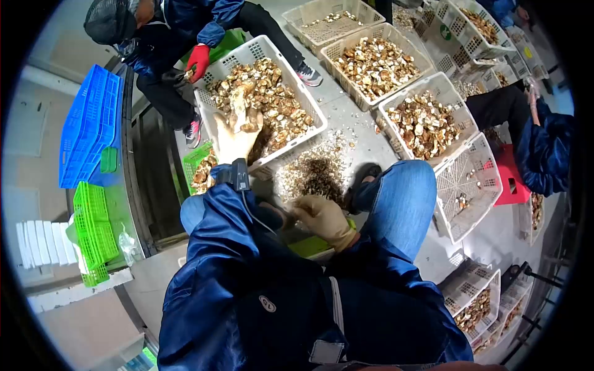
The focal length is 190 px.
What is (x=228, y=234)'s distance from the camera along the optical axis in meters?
0.325

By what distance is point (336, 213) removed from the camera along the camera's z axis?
0.380 m

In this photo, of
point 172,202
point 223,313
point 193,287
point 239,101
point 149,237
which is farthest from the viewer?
point 172,202

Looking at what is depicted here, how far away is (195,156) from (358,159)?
793 mm

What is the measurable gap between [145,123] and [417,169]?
1333mm

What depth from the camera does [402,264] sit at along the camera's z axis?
306 mm

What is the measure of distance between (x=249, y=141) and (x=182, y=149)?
0.749 meters

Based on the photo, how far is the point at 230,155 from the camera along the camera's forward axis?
1.378 feet

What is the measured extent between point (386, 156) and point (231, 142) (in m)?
0.679

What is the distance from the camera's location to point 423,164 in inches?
12.80

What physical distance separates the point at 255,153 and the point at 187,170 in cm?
49.0

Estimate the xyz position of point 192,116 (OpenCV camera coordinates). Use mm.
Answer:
(-511, -323, 848)

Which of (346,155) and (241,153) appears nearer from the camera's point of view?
(241,153)

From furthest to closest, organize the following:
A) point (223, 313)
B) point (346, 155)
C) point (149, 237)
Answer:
point (346, 155) > point (149, 237) > point (223, 313)

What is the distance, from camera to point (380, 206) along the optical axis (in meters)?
0.381

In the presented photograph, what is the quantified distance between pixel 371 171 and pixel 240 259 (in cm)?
64.0

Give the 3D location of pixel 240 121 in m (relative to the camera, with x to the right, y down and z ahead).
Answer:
(-0.122, -0.137, 0.427)

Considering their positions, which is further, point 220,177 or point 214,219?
point 220,177

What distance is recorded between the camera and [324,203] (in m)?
0.388

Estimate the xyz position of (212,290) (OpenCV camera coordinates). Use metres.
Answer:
(-0.098, 0.138, 0.191)

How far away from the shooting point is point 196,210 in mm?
430

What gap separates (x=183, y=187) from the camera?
85.3 centimetres
